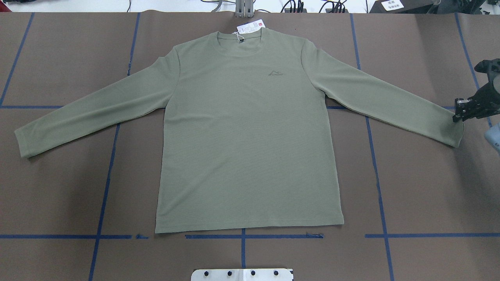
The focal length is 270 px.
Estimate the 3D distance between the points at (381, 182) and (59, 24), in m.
1.255
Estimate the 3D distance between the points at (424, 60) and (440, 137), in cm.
30.1
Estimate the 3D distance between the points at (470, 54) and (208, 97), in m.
0.949
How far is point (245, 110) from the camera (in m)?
0.895
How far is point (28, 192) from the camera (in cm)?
78.9
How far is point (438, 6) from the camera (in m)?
1.146
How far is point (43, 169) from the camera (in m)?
0.820
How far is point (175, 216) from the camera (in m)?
0.772
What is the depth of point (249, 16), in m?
1.020
